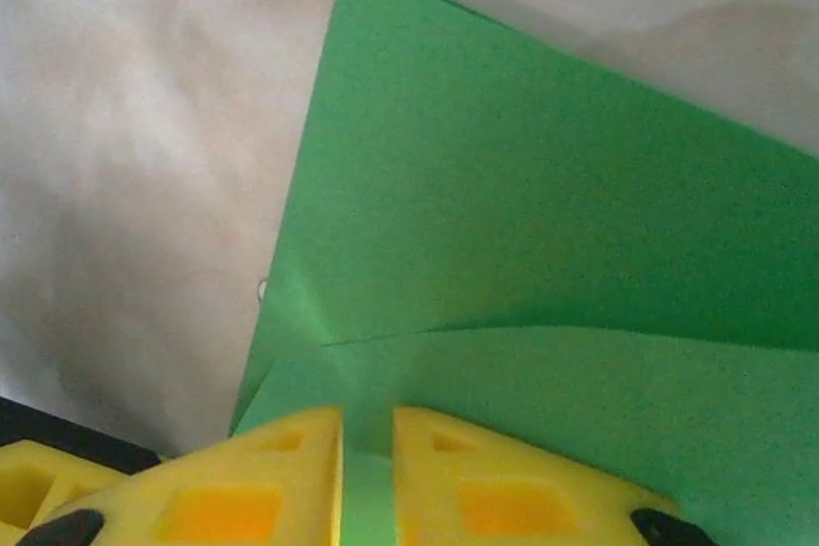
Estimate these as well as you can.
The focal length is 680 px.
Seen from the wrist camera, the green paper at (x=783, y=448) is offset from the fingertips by 1.6 inches right.
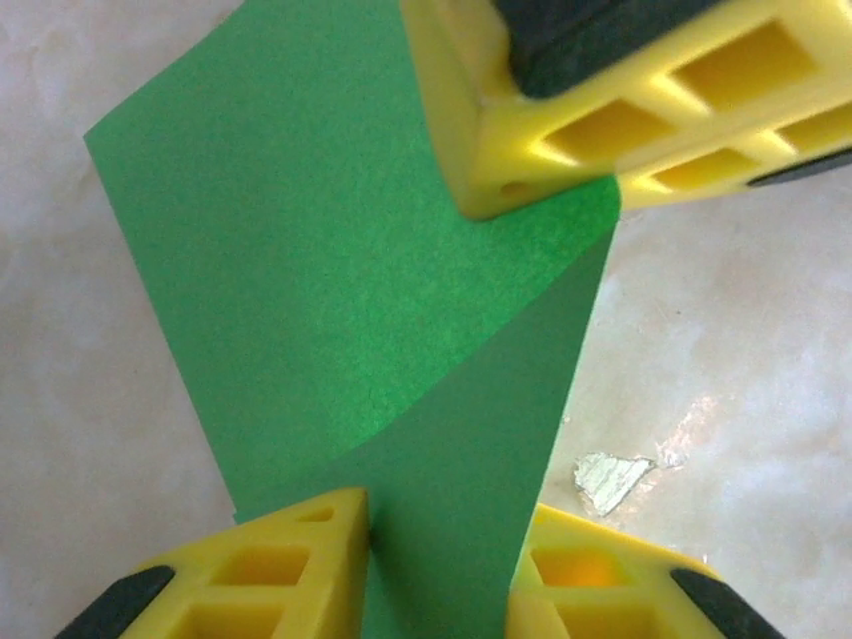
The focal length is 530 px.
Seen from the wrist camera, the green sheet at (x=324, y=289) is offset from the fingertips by 0.7 inches left.
